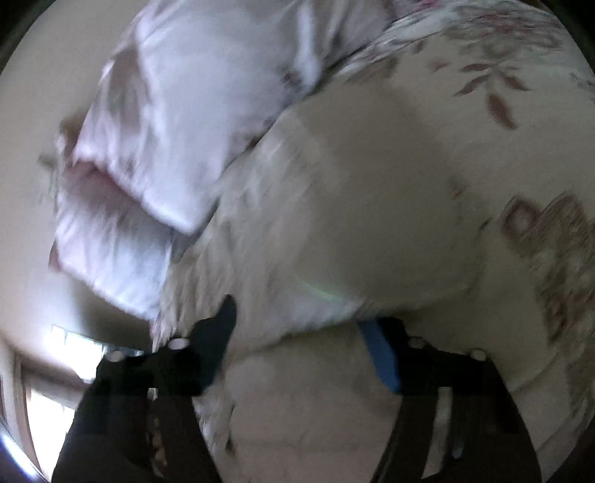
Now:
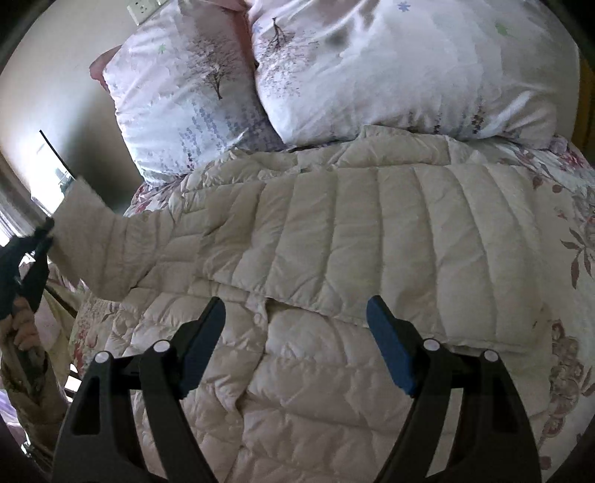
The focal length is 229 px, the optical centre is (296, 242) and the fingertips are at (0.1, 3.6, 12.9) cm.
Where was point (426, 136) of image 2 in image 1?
[266, 137]
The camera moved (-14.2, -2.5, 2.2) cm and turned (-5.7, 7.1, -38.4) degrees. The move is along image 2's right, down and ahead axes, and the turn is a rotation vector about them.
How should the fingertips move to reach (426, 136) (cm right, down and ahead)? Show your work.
Same point in image 1: (266, 137)
Lens distortion: too large to triangulate
Depth by eye ≈ 23.5 cm
Right of the camera ≈ 16.7 cm
Down from the camera ≈ -13.6 cm
From the fingertips = (right, down, depth) − fingertips = (16.7, -13.6, 23.5) − (0.1, 3.6, 12.9) = (16.6, -17.2, 10.6) cm
Would the fingertips close on that exact spot? no
